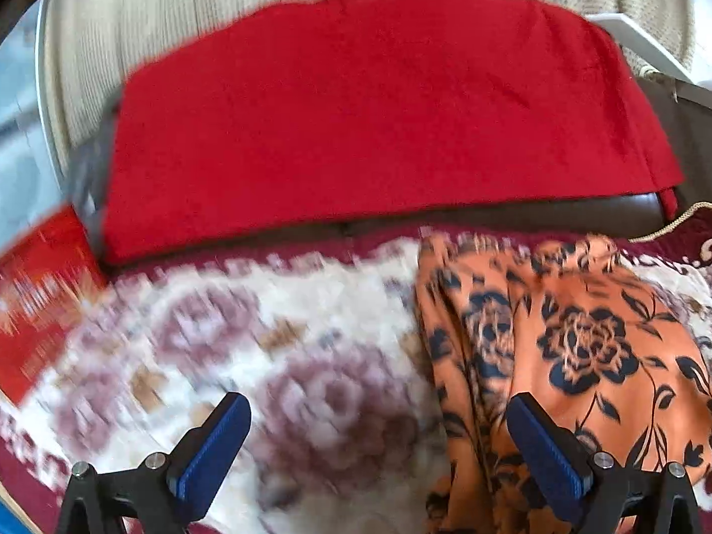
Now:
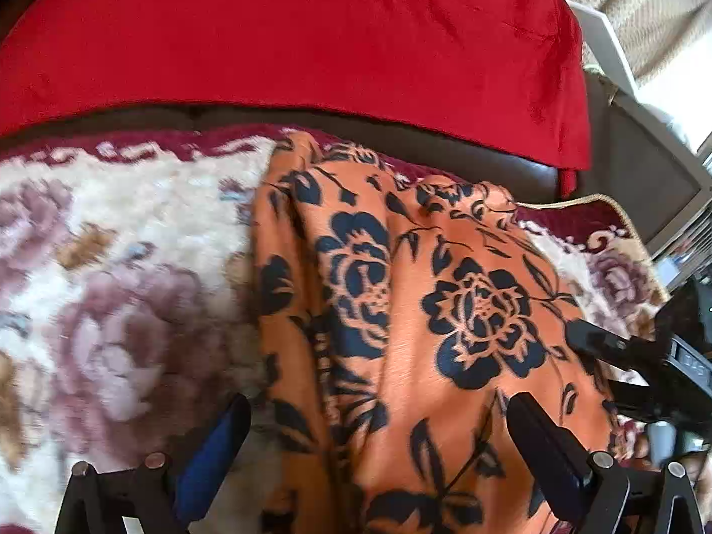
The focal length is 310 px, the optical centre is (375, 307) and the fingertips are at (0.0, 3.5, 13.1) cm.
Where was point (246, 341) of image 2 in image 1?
[422, 390]
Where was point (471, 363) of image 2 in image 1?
[576, 377]
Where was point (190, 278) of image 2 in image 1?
[375, 352]
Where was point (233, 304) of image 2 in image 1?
[410, 367]
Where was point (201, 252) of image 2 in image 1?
[380, 334]
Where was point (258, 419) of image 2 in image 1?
[430, 440]
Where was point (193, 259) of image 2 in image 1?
[375, 339]
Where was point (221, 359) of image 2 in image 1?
[404, 404]
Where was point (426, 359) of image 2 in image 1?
[542, 377]
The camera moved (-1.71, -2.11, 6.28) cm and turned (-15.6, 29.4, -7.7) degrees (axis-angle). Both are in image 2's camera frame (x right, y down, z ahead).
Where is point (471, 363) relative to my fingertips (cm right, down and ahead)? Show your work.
Same point in image 1: (576, 377)
Lens distortion: too large to triangulate
Depth by eye ~ 11.9 cm
Right of the camera ~ 3.9 cm
Down from the camera ~ 2.3 cm
Offset = (right, down, depth) - fingertips = (3.9, 2.3, 11.9) - (0.0, 3.5, 13.1) = (3.9, -1.2, -1.2) cm
Is that point where the fingertips would close? maybe
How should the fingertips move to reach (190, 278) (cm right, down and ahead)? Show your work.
Same point in image 1: (375, 352)
Lens distortion: too large to triangulate
Depth by eye ~ 16.0 cm
Right of the camera ~ -11.0 cm
Down from the camera ~ -1.7 cm
Offset = (right, down, depth) - fingertips = (-11.0, -1.7, 16.0) - (0.0, 3.5, 13.1) = (-11.0, -5.2, 2.9) cm
Is that point where the fingertips would close? no
